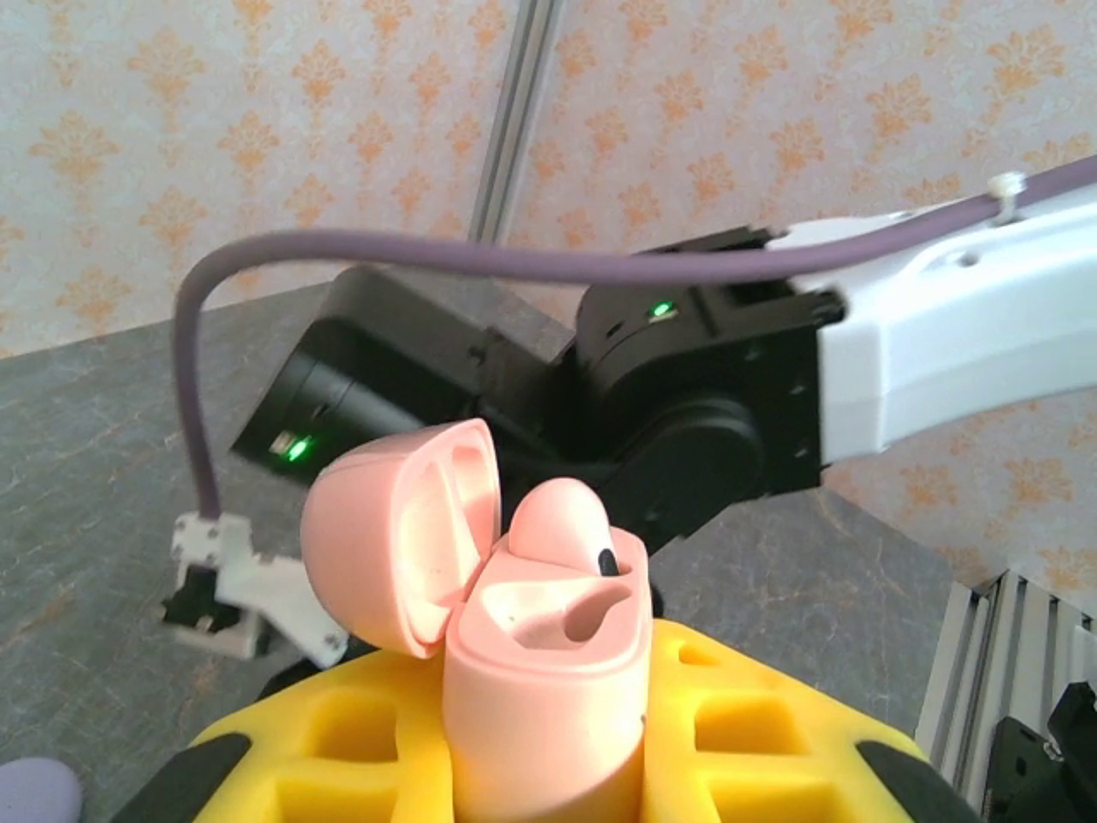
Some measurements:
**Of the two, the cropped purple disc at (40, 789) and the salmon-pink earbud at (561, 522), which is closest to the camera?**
It's the salmon-pink earbud.

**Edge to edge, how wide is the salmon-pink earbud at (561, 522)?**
Roughly 1.2 centimetres.

